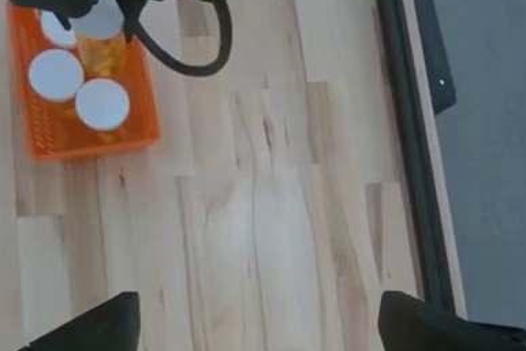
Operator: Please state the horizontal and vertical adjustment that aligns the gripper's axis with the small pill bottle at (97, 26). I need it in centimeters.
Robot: Left 9.8 centimeters / up 8.3 centimeters
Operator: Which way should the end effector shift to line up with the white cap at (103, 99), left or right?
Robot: Left
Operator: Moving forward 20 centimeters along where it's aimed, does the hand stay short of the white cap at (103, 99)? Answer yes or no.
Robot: Yes
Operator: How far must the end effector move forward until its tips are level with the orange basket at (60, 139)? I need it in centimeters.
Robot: Around 34.1 centimeters
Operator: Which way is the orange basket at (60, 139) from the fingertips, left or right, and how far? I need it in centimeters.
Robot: Left 16.5 centimeters
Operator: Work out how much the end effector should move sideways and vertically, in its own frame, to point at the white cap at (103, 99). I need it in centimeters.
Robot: Left 10.9 centimeters / up 3.0 centimeters
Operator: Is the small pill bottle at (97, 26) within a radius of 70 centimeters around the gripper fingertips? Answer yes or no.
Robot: Yes
